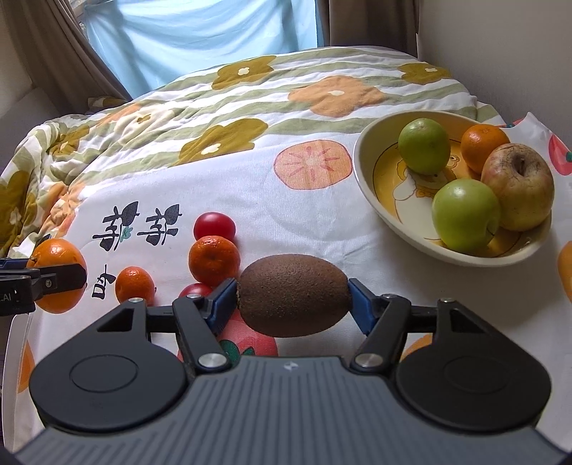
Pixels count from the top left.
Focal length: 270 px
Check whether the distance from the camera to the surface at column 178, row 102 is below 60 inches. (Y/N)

Y

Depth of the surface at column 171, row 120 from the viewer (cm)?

I'd estimate 84 centimeters.

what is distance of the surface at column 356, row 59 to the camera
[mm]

I'd say 906 millimeters.

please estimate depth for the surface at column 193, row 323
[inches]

3 inches from the camera.

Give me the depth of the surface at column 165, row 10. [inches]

Approximately 39 inches.

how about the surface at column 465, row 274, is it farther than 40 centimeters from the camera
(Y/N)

N

